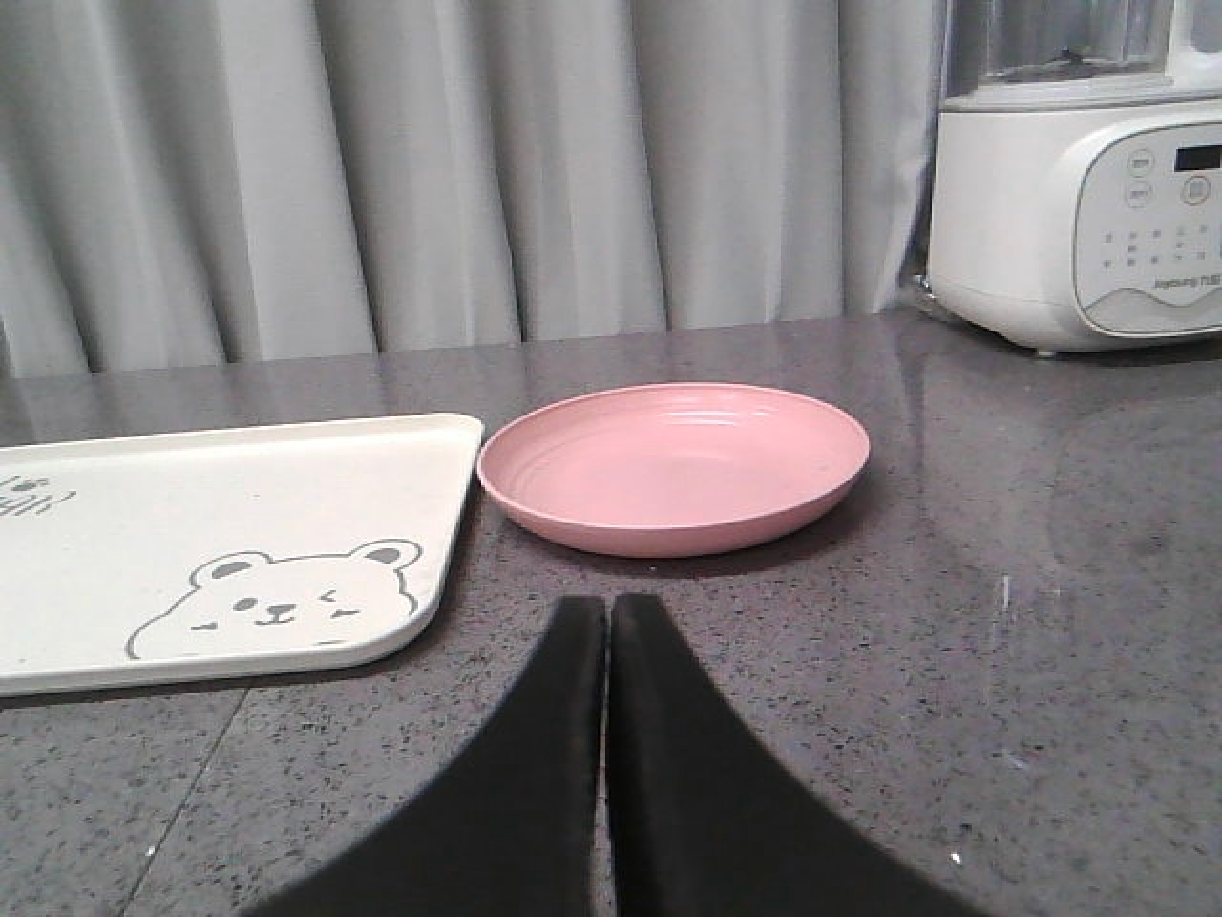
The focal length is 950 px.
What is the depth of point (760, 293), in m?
0.836
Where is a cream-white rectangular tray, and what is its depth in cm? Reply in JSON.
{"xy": [264, 549], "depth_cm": 45.9}
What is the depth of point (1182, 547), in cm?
40.8
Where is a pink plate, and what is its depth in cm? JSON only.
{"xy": [680, 469], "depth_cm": 51.1}
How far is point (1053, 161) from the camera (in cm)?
60.3
